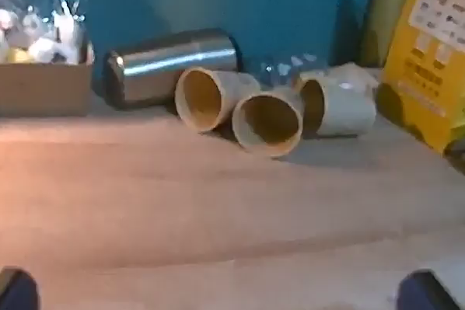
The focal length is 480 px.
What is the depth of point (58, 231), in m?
0.357
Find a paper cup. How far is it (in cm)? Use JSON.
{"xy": [270, 116], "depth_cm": 53.0}
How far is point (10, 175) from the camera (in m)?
0.407
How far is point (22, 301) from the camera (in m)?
0.104
